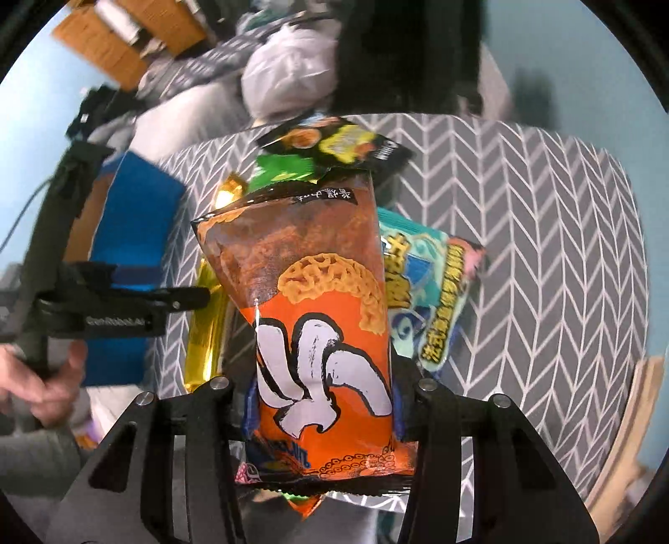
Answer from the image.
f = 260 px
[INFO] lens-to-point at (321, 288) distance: 9 centimetres
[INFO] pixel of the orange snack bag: (317, 318)
